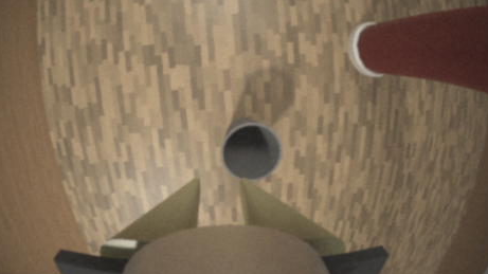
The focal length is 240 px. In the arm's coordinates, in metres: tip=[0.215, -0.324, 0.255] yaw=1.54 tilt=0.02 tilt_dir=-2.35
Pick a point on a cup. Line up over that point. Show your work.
Cup: pixel (250, 149)
Where the gripper would land: (218, 113)
Gap right in the picture ~ 0.047 m
Gap up in the picture ~ -0.052 m
Picture right, in the arm's axes = (cos(yaw), sin(yaw)) = (cos(1.54), sin(1.54)) = (0.031, 1.000)
Picture up, in the arm's axes = (-sin(yaw), cos(yaw)) = (-1.000, 0.031)
Move = gap right * picture right + gap up * picture up = 0.047 * (0.031, 1.000) + (-0.052) * (-1.000, 0.031) = (0.053, 0.045) m
Goal = tip + move = (0.215, -0.324) + (0.053, 0.045) = (0.268, -0.279) m
Length of the move = sqrt(0.053**2 + 0.045**2) = 0.070 m
Lined up to begin with (within 0.02 m)? 0.070 >= 0.02, so no
